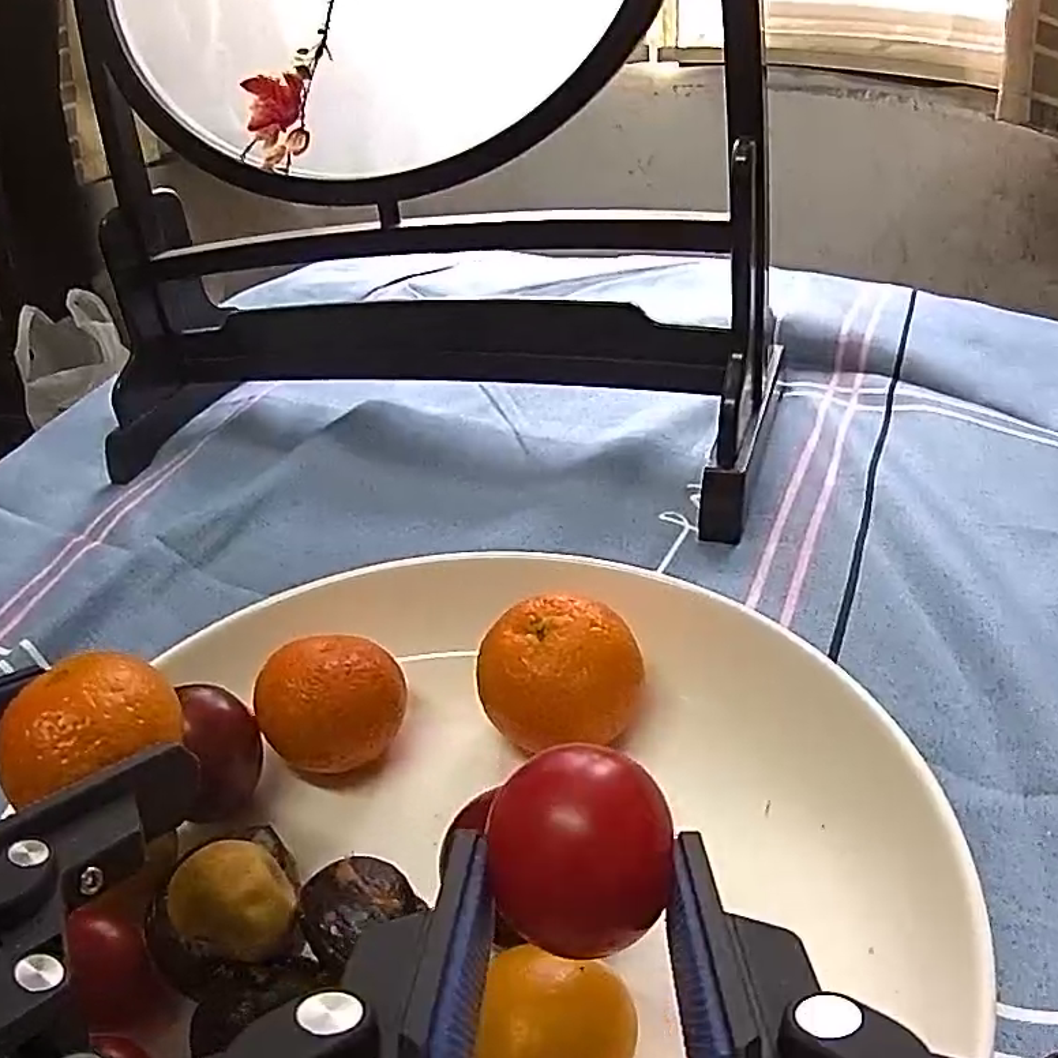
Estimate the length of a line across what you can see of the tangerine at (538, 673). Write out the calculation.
Real span ≈ 4.5 cm
Endpoints: (476, 680), (643, 662)
Span in the image = √((643 − 476)² + (680 − 662)²) = 168 px
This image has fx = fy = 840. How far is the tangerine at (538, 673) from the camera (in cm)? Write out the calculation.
Distance from the camera = focal length × real span / span in the image = 840 × 4.5 / 168 = 22.5 cm
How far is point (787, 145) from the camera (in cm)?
85.2
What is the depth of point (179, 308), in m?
0.436
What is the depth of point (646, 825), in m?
0.113
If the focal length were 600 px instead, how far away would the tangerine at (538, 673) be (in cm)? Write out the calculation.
Distance from the camera = focal length × real span / span in the image = 600 × 4.5 / 168 = 16.1 cm
